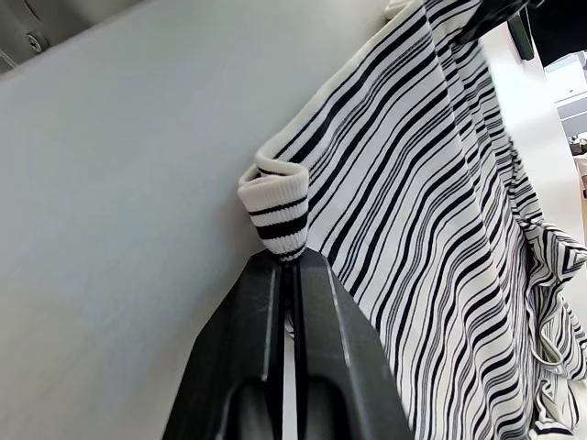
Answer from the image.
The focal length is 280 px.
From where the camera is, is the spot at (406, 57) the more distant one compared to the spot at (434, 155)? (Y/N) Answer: N.
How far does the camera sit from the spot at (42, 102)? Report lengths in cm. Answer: 6.6
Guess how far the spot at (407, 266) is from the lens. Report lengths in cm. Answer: 14.5
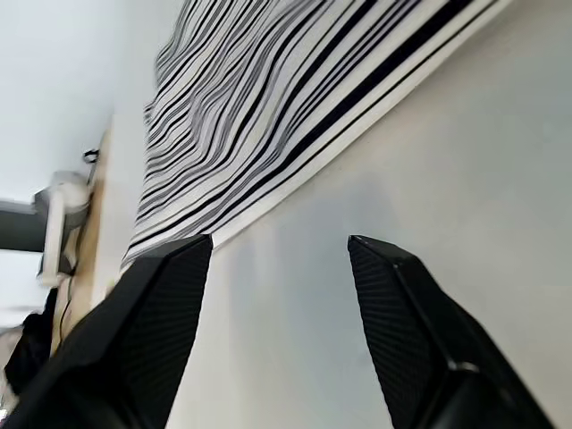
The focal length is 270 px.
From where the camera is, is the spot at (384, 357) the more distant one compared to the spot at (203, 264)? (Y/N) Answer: N.
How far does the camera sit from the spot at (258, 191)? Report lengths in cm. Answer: 15.3
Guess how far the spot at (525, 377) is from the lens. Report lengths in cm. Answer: 6.9
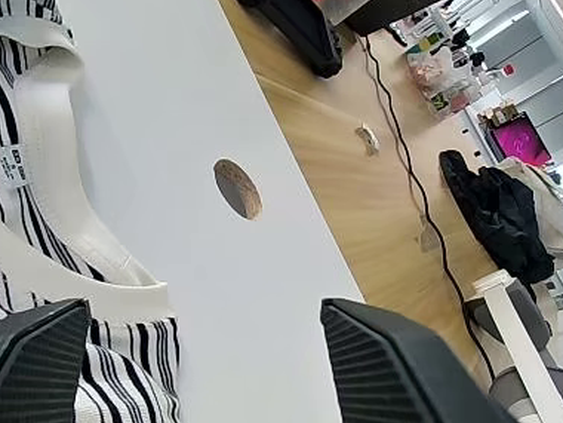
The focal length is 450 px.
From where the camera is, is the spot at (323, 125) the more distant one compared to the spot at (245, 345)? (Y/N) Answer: Y.
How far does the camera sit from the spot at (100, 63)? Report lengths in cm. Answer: 27.0
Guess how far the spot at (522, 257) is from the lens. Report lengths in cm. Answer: 114.7
